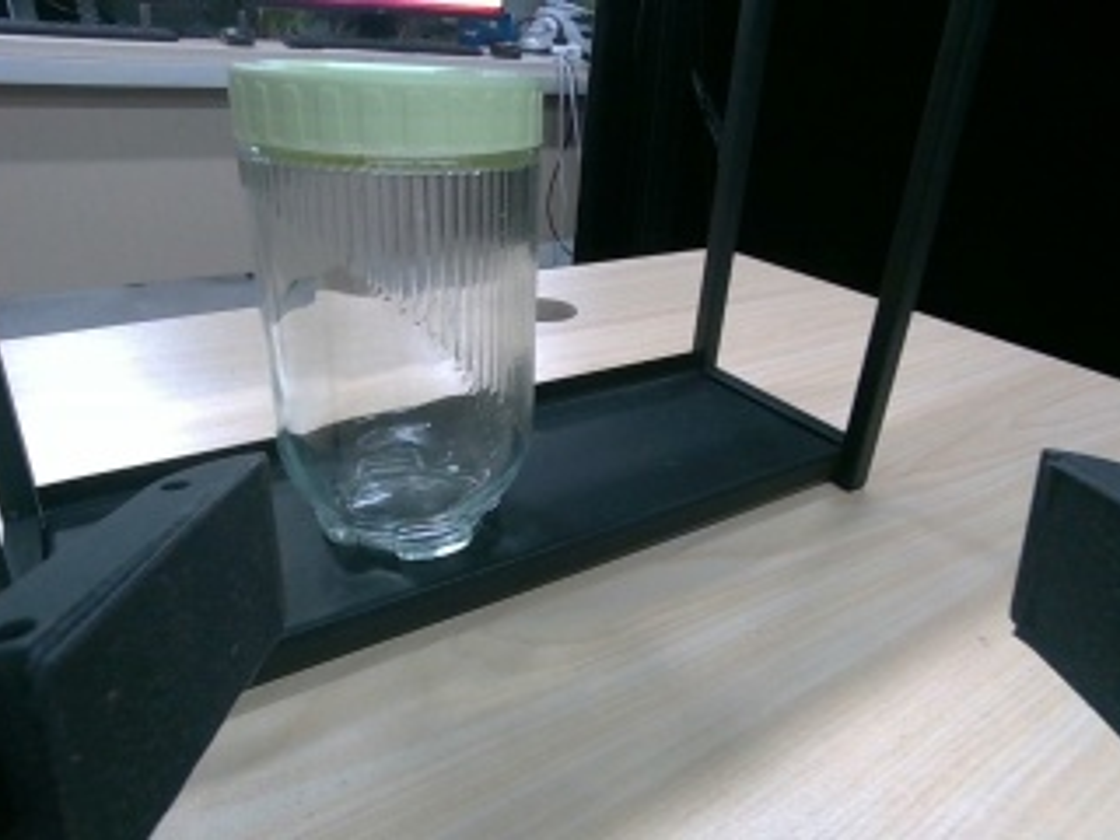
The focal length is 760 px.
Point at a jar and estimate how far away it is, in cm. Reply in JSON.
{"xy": [393, 316], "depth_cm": 18.9}
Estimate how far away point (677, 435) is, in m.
0.325
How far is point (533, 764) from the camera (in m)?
0.191
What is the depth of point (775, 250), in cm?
129.7
